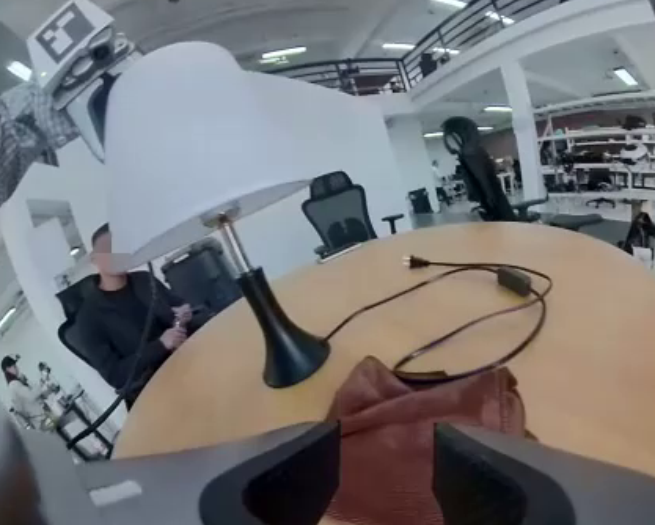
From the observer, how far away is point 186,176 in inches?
91.74

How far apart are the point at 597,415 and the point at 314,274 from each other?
67.9 centimetres

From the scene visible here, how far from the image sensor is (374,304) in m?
0.376

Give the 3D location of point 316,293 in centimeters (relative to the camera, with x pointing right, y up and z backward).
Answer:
(-2.6, -6.9, -54.2)

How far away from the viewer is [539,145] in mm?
2522

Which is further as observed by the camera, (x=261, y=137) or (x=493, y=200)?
(x=261, y=137)

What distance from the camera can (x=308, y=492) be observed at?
7.1 centimetres

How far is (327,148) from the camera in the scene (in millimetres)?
2771

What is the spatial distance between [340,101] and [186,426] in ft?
11.147

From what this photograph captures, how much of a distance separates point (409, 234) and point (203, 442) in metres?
0.750

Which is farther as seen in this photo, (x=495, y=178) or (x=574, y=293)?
(x=495, y=178)

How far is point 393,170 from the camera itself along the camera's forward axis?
10.149ft

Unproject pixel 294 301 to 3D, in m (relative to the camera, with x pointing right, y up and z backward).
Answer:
(-0.077, -0.087, -0.550)

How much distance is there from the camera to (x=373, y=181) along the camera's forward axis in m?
2.994

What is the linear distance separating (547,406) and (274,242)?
8.858ft

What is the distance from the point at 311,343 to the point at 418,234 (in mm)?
572

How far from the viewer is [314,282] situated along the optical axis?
2.064 ft

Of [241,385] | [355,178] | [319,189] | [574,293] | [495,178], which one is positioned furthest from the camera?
[355,178]

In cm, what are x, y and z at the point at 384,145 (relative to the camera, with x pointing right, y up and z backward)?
(68.6, 158.4, -303.5)

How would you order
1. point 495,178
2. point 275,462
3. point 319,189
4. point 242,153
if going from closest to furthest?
1. point 275,462
2. point 495,178
3. point 319,189
4. point 242,153

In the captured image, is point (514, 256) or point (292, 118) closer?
point (514, 256)

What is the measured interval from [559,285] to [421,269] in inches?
9.93

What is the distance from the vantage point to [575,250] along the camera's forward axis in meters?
0.264
